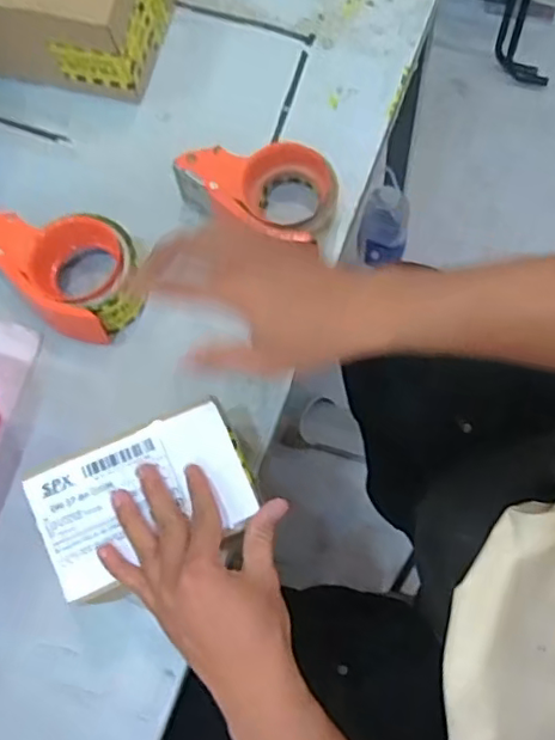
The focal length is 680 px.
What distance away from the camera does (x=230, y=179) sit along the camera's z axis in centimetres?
61.2

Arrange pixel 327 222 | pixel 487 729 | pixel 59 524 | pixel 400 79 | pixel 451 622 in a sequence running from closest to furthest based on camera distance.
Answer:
pixel 487 729 < pixel 451 622 < pixel 59 524 < pixel 327 222 < pixel 400 79

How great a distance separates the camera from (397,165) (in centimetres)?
116.9

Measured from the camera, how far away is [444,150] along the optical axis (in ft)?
5.051

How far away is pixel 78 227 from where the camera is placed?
0.617 meters

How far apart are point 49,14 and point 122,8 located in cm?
6.1

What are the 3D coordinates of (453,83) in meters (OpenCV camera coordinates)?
(0.402, -0.639, 1.566)

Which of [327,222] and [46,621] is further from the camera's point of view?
[327,222]

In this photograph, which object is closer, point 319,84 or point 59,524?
point 59,524

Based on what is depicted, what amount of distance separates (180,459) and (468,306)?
9.08 inches

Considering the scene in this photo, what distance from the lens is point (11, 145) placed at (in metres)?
0.704

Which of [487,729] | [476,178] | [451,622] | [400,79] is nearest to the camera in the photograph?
[487,729]

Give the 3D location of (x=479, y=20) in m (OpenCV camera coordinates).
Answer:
(0.471, -0.798, 1.615)

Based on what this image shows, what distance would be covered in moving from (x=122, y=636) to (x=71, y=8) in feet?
1.744

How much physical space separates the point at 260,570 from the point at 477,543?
0.151 m

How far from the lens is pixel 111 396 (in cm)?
63.4

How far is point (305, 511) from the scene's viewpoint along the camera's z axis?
1289mm

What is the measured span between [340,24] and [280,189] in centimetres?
19.5

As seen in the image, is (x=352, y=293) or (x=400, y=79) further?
(x=400, y=79)

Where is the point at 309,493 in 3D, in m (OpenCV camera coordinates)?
(0.064, 0.241, 1.297)

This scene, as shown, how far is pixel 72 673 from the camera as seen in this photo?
55.4 cm

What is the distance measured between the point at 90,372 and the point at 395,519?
51.0cm

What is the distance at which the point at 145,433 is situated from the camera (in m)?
0.503
